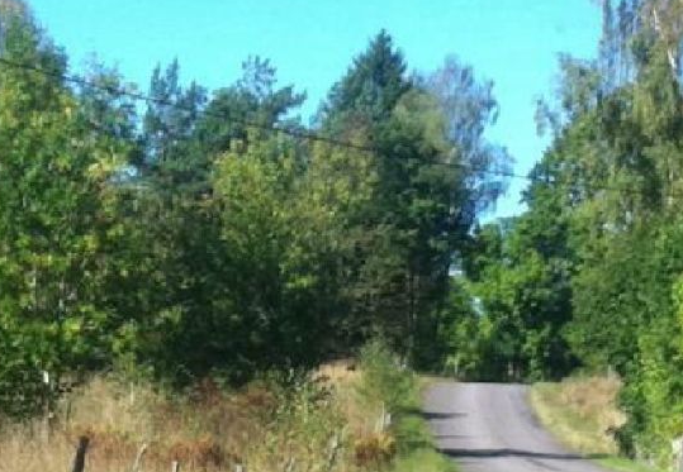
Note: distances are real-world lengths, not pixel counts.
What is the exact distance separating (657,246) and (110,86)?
58.3 ft

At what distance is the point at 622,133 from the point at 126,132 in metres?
16.3

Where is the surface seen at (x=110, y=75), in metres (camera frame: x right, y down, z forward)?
(-5.68, -3.97, 39.95)

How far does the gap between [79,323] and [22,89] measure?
15.0 feet

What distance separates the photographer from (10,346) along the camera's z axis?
26300mm

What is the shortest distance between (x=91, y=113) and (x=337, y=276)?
15.5 metres

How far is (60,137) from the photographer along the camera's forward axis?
2757cm

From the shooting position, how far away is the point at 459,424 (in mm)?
69433

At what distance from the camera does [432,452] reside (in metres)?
44.4

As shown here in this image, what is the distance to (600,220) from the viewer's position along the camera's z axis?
180ft

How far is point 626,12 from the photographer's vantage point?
5320cm

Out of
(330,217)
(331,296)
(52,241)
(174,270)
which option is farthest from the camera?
(330,217)

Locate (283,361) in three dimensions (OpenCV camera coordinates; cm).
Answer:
(-130, 278, 3631)

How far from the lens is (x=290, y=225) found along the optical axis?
39923 millimetres

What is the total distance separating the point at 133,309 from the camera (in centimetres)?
2854

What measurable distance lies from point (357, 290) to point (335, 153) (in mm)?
19797

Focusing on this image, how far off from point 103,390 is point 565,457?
28.1m

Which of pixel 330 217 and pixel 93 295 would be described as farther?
pixel 330 217

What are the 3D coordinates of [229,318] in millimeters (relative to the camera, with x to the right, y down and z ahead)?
(-2381, 1761, 34862)

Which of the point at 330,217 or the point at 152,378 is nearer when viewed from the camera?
the point at 152,378

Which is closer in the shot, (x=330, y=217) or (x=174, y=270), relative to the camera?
(x=174, y=270)

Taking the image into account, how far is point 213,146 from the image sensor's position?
78.5m

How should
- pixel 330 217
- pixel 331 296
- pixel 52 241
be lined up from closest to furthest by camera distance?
pixel 52 241
pixel 331 296
pixel 330 217
